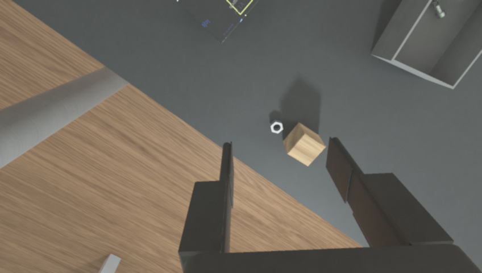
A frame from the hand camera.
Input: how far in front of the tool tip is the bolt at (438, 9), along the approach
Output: 18.4 cm
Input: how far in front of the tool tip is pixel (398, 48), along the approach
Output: 14.4 cm
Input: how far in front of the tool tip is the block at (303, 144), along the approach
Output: 15.2 cm
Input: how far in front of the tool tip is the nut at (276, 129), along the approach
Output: 18.5 cm
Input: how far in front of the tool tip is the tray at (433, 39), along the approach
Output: 19.0 cm
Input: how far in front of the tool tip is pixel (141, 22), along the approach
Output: 19.4 cm
